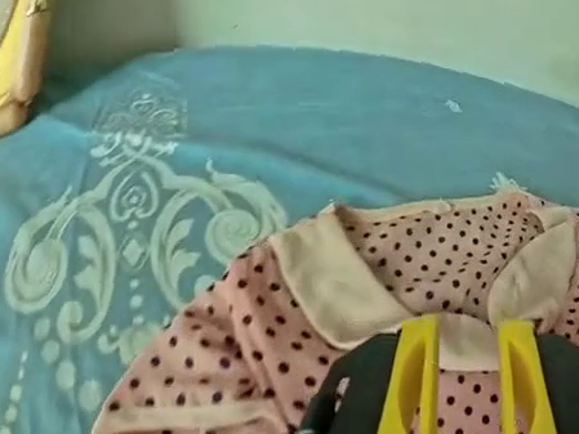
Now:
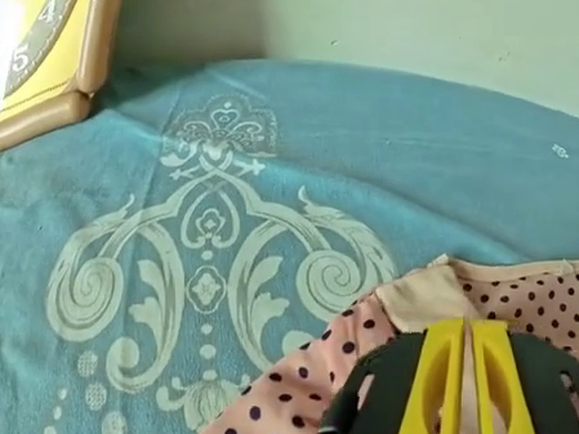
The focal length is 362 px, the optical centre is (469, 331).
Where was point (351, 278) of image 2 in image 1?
[250, 230]
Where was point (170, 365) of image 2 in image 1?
[108, 316]
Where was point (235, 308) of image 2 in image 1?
[156, 264]
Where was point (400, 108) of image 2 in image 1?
[297, 82]
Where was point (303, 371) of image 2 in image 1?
[211, 309]
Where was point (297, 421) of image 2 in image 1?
[204, 343]
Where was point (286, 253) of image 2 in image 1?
[197, 215]
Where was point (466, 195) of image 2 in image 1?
[354, 152]
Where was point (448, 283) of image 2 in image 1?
[332, 228]
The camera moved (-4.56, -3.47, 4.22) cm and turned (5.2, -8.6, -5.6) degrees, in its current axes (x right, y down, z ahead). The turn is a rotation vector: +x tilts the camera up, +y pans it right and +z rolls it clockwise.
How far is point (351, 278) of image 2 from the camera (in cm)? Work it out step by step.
Match in image 1: (250, 230)
Lens distortion: too large to triangulate
Estimated depth ≈ 23.7 cm
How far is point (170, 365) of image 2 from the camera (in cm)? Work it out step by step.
Match in image 1: (108, 316)
Lens distortion: too large to triangulate
Estimated depth ≈ 16.4 cm
